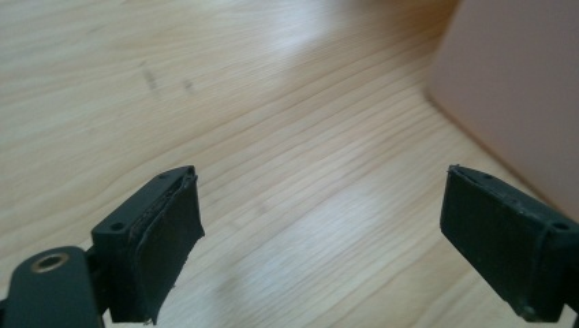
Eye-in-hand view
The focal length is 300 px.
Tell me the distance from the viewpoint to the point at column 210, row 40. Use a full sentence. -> From the look of it, the point at column 210, row 40 is 9 inches from the camera.
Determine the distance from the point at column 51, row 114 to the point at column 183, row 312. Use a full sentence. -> The point at column 51, row 114 and the point at column 183, row 312 are 6 inches apart.
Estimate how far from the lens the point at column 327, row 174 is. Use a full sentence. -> The camera is separated from the point at column 327, row 174 by 6 inches.
